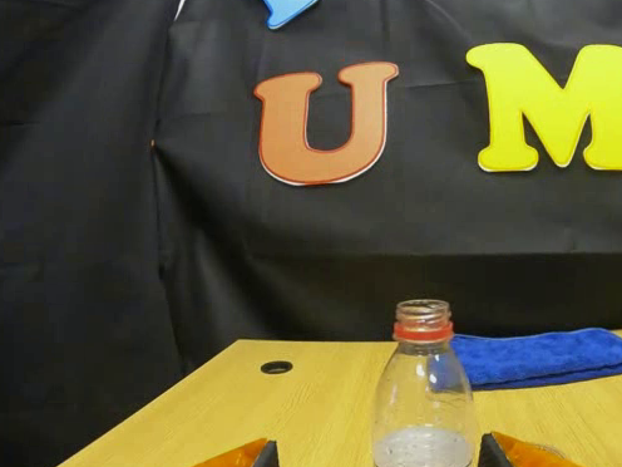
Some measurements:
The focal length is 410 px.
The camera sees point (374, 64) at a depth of 28.0 inches.
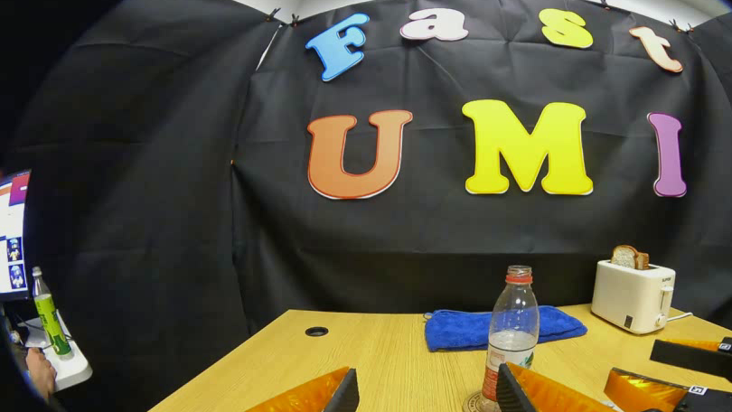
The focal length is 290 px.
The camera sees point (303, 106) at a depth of 33.3 inches.
